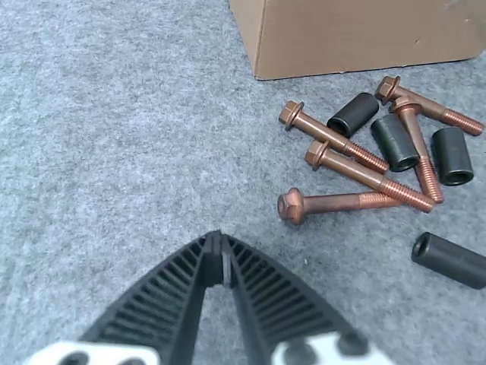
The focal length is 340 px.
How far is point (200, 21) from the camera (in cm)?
27.9
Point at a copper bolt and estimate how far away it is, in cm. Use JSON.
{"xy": [389, 90], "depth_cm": 23.7}
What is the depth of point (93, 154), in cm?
20.7
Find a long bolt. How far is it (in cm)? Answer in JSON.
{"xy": [320, 155], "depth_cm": 20.3}
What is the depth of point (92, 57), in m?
0.248
